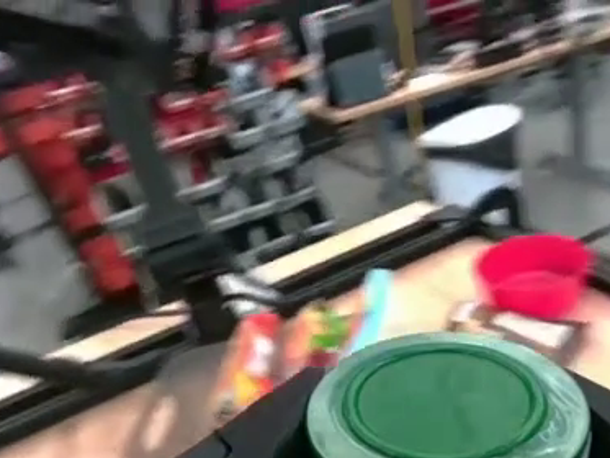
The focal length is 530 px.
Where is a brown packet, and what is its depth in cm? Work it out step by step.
Location: (550, 337)
Endpoints: (448, 318), (578, 344)
Span in pixels = √((578 − 448)² + (344 − 318)²) = 133 px
Real span ≈ 12.2 cm
Depth = focal length × real span ÷ span in pixels = 530 × 12.2 ÷ 133 = 48.6 cm
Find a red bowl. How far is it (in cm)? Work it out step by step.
Location: (532, 269)
Endpoints: (479, 260), (584, 286)
Span in pixels = √((584 − 479)² + (286 − 260)²) = 108 px
Real span ≈ 11.5 cm
Depth = focal length × real span ÷ span in pixels = 530 × 11.5 ÷ 108 = 56.4 cm
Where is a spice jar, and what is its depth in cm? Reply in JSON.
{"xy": [448, 422], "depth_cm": 7.9}
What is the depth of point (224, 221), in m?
2.167
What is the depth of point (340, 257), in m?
0.721
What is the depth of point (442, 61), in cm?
267.1
